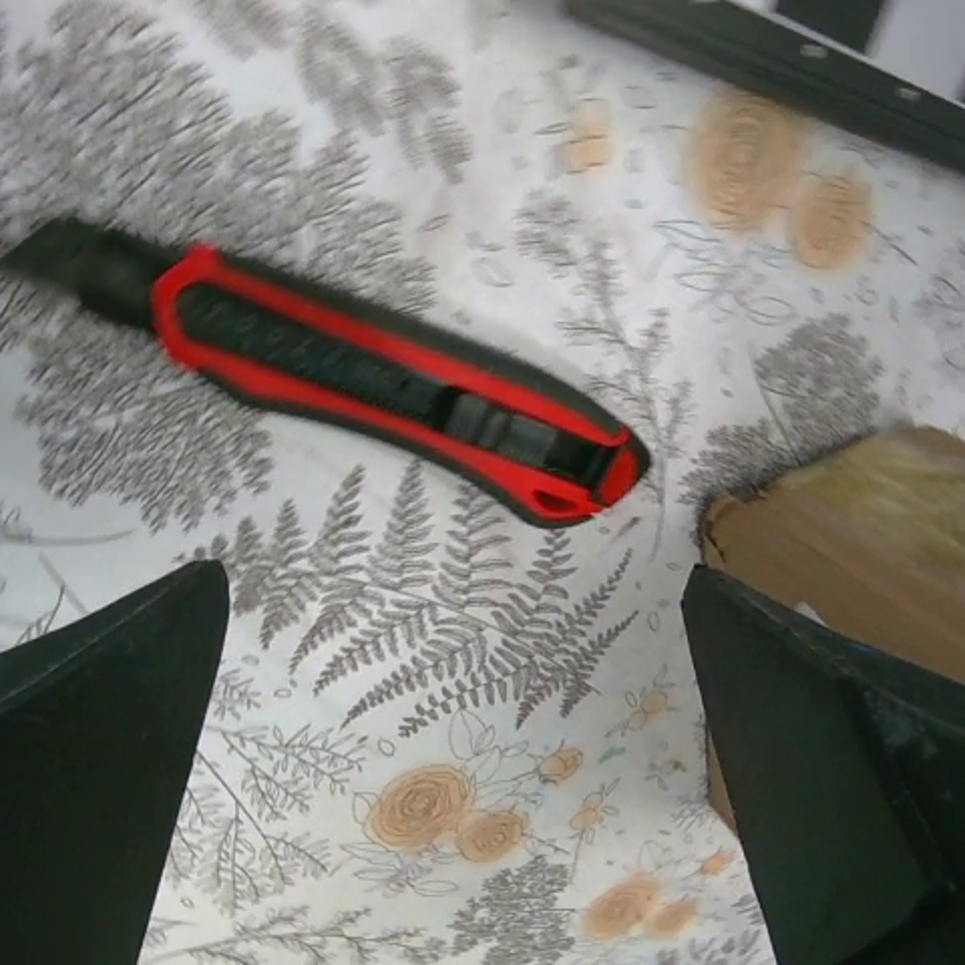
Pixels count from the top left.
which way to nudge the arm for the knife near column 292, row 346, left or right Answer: It's left for the knife near column 292, row 346.
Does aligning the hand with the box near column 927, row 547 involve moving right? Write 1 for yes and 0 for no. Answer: 1
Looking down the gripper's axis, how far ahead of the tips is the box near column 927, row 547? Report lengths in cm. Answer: 5.0 cm along the approach axis.
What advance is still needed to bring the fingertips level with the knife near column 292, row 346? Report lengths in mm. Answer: It's 60 mm.
